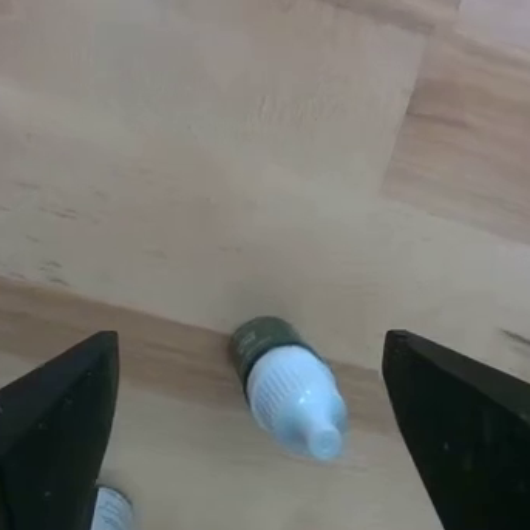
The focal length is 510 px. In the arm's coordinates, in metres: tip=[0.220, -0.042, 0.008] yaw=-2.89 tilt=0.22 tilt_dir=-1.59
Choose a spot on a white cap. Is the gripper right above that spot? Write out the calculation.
White cap: pixel (295, 399)
Where the gripper would land: (264, 361)
Error right in the picture ≈ 0.004 m
Error up in the picture ≈ -0.002 m
Picture right, in the arm's axes = (cos(yaw), sin(yaw)) = (cos(-2.89), sin(-2.89)) = (-0.969, -0.249)
Picture up, in the arm's axes = (-sin(yaw), cos(yaw)) = (0.249, -0.969)
Move = error right × picture right + error up × picture up = 0.004 × (-0.969, -0.249) + (-0.002) × (0.249, -0.969) = (-0.004, 0.001) m
Goal = tip + move = (0.220, -0.042) + (-0.004, 0.001) = (0.216, -0.041) m
Length of the move = √((-0.004)² + 0.001²) = 0.004 m
Lined up (within 0.02 m)? 0.004 < 0.02, so yes
